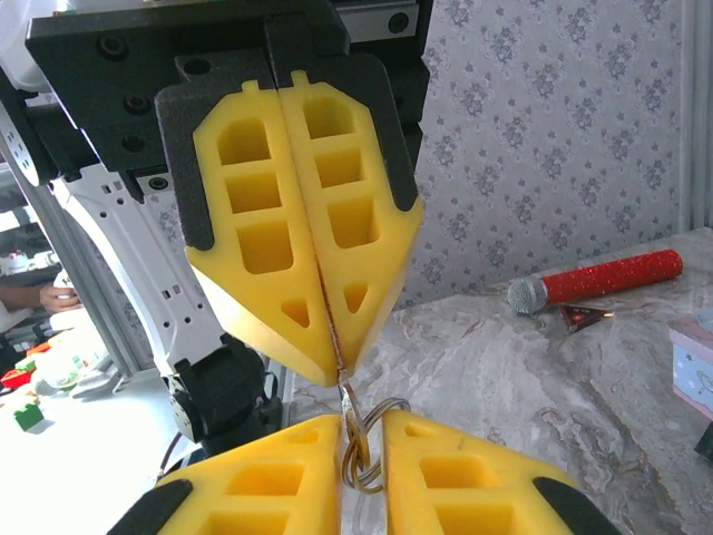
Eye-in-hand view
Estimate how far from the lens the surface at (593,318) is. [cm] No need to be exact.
55
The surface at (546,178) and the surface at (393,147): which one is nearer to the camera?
surface at (393,147)
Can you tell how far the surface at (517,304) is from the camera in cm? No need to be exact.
60
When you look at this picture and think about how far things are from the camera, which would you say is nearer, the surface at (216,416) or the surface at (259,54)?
surface at (259,54)
